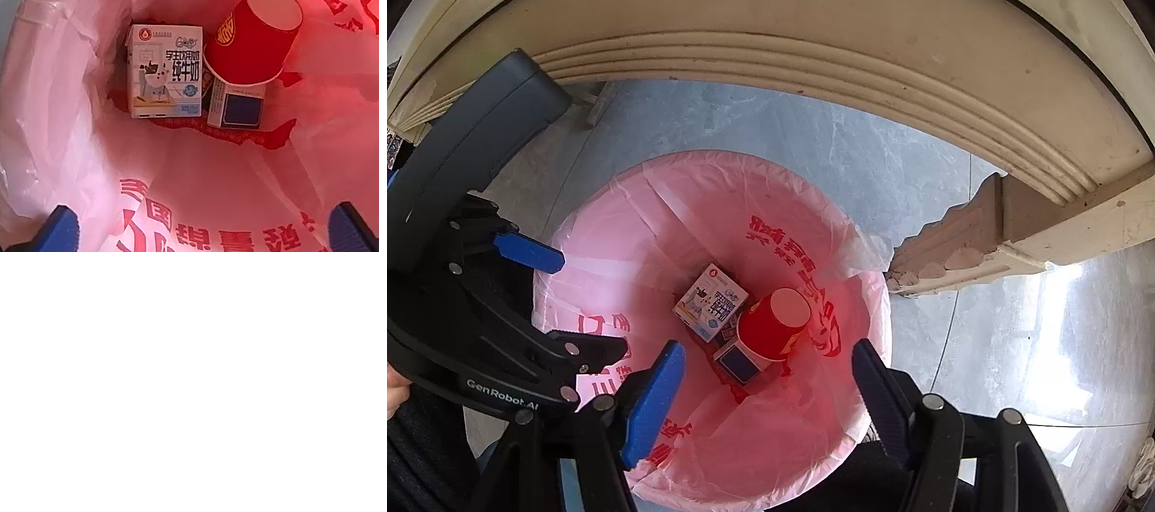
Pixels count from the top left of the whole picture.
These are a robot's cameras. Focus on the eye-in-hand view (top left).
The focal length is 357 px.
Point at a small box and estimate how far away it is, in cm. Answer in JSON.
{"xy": [236, 106], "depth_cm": 35.7}
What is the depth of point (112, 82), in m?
0.330
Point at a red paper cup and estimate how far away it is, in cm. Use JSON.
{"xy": [253, 42], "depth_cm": 30.6}
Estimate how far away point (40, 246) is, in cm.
8.7
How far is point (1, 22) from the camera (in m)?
0.333
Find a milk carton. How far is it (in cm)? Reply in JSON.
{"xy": [166, 71], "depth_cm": 31.4}
